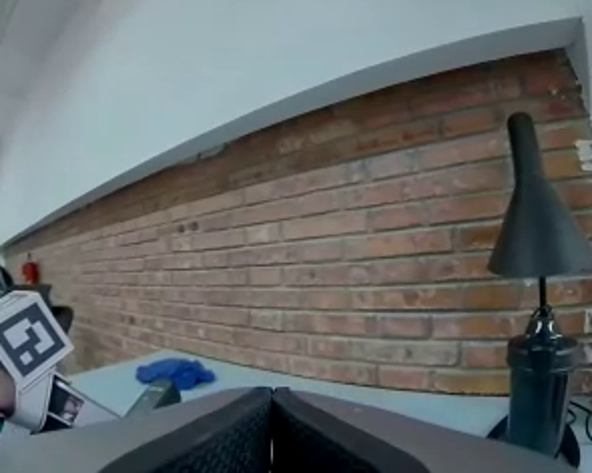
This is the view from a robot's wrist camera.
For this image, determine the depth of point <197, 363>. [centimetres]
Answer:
74.7 cm
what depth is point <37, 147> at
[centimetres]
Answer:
173.0 cm
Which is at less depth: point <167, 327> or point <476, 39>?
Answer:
point <476, 39>
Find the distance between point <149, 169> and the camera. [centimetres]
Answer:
99.5 cm
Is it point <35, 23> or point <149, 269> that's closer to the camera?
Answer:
point <149, 269>
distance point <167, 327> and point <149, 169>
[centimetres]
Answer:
58.8 cm
